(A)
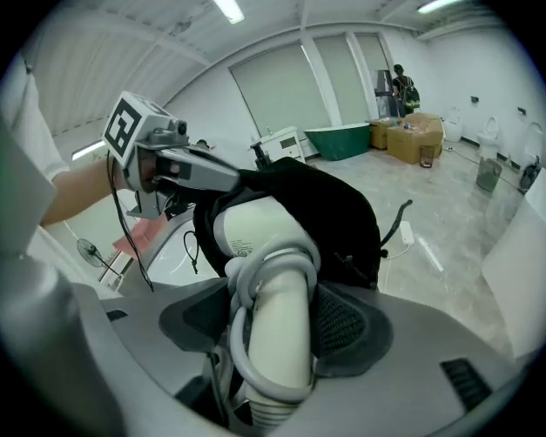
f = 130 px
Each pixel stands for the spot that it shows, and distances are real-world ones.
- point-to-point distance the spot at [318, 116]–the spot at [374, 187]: 2.1m.
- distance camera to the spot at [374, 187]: 1.3m.
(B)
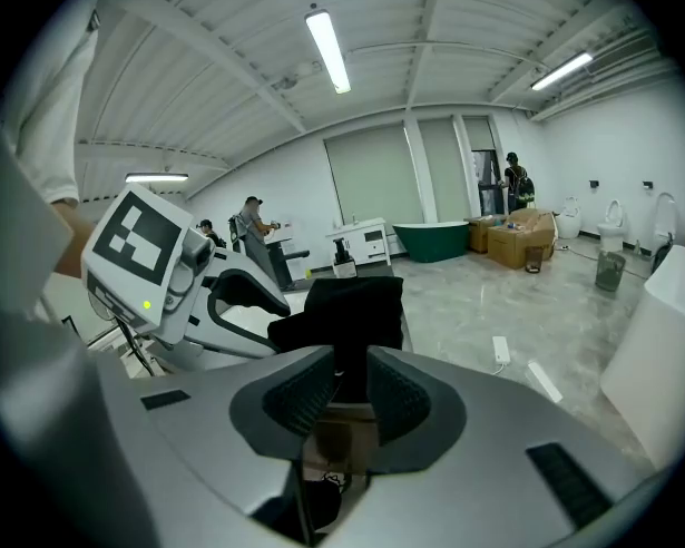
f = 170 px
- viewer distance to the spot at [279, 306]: 0.2m.
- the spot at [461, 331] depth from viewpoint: 1.1m.
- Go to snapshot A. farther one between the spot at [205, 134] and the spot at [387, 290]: The spot at [205, 134].
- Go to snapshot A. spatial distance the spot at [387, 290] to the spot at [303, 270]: 1.0m.
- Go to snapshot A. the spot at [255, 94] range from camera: 2.1m.
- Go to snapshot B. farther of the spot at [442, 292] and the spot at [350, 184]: The spot at [350, 184].
